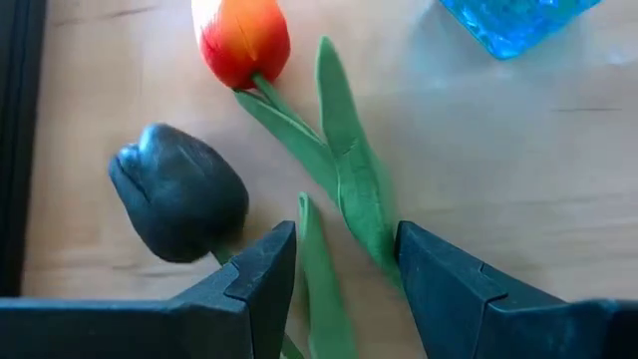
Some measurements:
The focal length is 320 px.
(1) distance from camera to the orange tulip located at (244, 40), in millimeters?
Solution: 110 millimeters
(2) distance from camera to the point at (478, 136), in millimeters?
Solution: 118 millimeters
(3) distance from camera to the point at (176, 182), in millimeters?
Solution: 103 millimeters
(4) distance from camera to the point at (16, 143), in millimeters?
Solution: 140 millimeters
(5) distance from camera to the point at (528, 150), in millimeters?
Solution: 115 millimeters
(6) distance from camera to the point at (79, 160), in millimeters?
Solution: 138 millimeters
